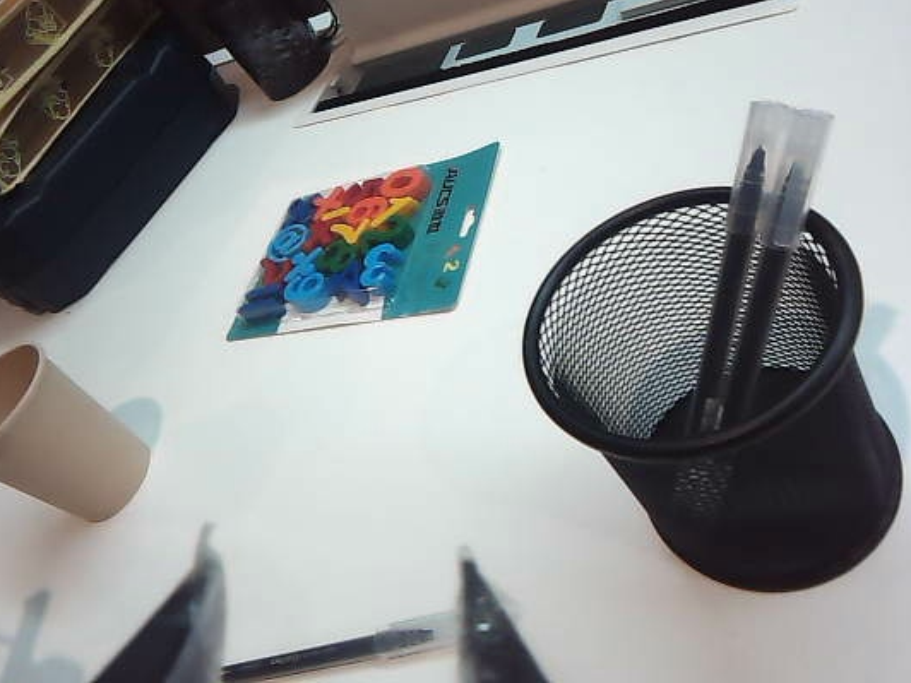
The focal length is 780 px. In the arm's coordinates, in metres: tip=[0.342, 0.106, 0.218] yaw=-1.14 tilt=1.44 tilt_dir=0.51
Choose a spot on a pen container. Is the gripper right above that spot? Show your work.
Pen container: at (773, 502)
Where the gripper would land: below the image
Offset right in the image ≈ 0.044 m
Offset up in the image ≈ 0.078 m
Image right, in the arm's axes = (cos(yaw), sin(yaw)) = (cos(-1.14), sin(-1.14)) = (0.418, -0.909)
Image up, in the arm's axes = (-sin(yaw), cos(yaw)) = (0.909, 0.418)
Move = offset right × image right + offset up × image up = 0.044 × (0.418, -0.909) + 0.078 × (0.909, 0.418) = (0.089, -0.007) m
New position = tip + move = (0.342, 0.106) + (0.089, -0.007) = (0.431, 0.099) m
Length of the move = √(0.089² + (-0.007)²) = 0.089 m
Lined up (within 0.02 m)? 0.089 ≥ 0.02, so no
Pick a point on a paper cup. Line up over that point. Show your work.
Paper cup: at (24, 427)
Where the gripper would land: below the image
Offset right in the image ≈ -0.279 m
Offset up in the image ≈ 0.198 m
Image right, in the arm's axes = (cos(yaw), sin(yaw)) = (cos(-1.14), sin(-1.14)) = (0.418, -0.909)
Image up, in the arm's axes = (-sin(yaw), cos(yaw)) = (0.909, 0.418)
Move = offset right × image right + offset up × image up = -0.279 × (0.418, -0.909) + 0.198 × (0.909, 0.418) = (0.063, 0.336) m
New position = tip + move = (0.342, 0.106) + (0.063, 0.336) = (0.405, 0.442) m
Length of the move = √(0.063² + 0.336²) = 0.342 m
Lined up to begin with (within 0.02 m)? 0.342 ≥ 0.02, so no
